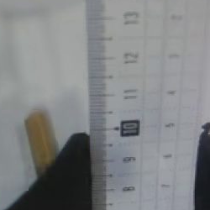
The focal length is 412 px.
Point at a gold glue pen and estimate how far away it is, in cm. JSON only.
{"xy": [40, 139], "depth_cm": 26.3}
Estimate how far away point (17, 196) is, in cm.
26.3
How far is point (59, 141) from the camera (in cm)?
27.4
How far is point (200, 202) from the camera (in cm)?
10.5
